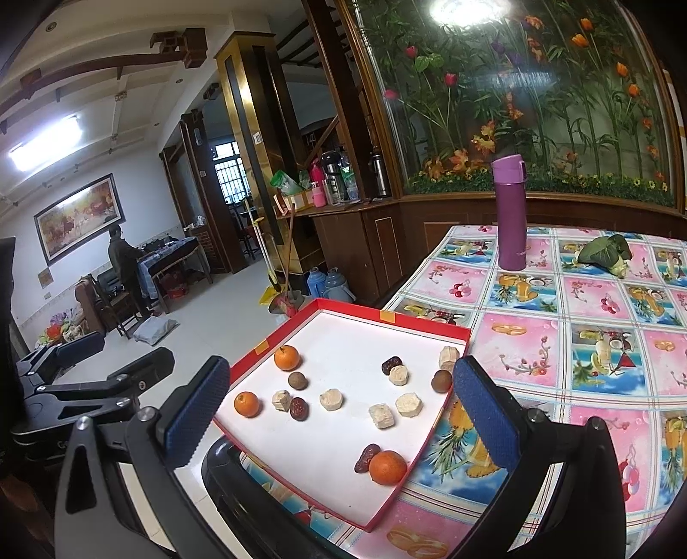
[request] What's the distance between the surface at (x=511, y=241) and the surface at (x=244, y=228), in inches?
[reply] approx 158.3 in
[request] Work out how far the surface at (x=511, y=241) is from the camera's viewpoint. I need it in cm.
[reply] Depth: 43.0 cm.
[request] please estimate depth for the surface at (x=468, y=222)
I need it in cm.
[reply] Depth: 130.0 cm.
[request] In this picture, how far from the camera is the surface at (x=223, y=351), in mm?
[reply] It's about 1894 mm away.
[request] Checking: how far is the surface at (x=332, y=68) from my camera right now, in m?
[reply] 1.291 m or so.
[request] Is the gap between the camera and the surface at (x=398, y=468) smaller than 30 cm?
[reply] Yes.
